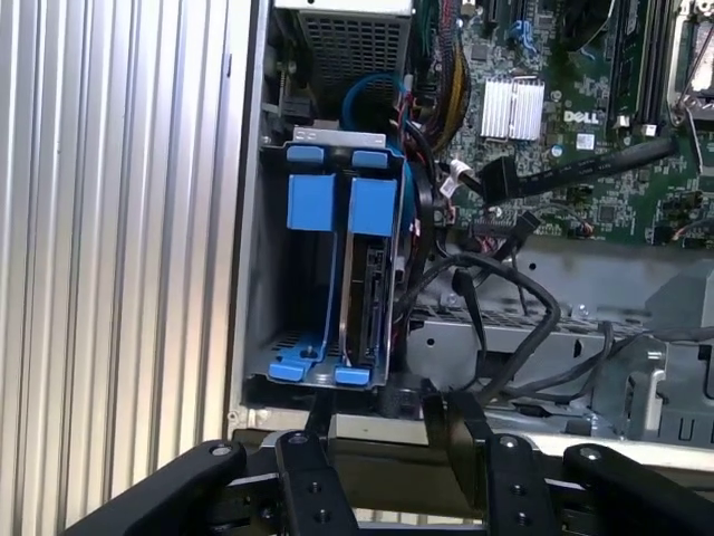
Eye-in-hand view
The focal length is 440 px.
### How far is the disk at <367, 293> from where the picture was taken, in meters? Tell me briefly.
Relative to the camera, the disk at <367, 293> sits at a depth of 0.216 meters.

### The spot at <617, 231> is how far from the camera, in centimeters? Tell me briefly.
The distance from the camera to the spot at <617, 231> is 33.9 centimeters.

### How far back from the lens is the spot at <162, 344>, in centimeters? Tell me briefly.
The spot at <162, 344> lies at roughly 37.4 centimeters from the camera.

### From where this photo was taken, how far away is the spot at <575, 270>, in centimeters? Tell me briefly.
Looking through the camera, the spot at <575, 270> is about 35.3 centimeters away.

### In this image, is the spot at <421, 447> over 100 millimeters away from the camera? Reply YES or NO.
YES.

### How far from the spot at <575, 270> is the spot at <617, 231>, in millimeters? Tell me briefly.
Between the spot at <617, 231> and the spot at <575, 270>, the distance is 42 millimeters.

